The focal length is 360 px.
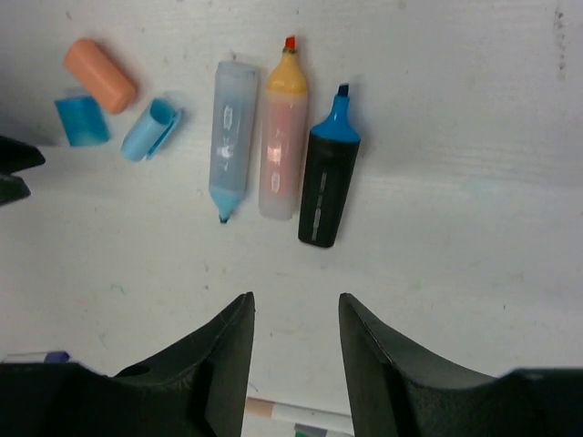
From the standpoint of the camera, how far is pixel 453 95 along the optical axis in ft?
0.580

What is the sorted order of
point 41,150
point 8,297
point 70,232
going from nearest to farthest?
1. point 41,150
2. point 70,232
3. point 8,297

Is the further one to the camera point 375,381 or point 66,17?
point 66,17

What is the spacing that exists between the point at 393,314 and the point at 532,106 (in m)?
0.154

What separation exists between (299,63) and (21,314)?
1.393 feet

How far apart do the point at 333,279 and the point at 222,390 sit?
168 mm

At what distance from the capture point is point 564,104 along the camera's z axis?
0.166 meters

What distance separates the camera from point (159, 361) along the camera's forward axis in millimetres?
81

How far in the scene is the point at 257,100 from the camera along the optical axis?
203mm

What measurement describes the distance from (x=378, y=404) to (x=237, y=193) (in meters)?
0.165

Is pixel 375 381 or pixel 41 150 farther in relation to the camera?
pixel 41 150

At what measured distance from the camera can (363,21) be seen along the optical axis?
172 millimetres

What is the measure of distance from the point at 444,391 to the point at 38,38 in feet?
0.954

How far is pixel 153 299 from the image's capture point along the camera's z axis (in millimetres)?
321

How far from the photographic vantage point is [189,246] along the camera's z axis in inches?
10.88

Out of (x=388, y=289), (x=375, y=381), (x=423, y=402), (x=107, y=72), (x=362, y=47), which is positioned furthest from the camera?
(x=388, y=289)

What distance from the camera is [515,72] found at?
0.165m

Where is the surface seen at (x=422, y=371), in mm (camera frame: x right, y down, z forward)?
(25, 30, 72)

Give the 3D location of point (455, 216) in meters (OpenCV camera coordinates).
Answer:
(0.090, -0.005, 0.207)

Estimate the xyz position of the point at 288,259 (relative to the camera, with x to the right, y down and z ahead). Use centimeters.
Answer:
(-0.7, 2.5, 25.6)

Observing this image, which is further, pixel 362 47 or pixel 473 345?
pixel 473 345

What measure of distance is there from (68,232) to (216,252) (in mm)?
143

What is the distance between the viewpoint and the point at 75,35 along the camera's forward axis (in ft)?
0.711
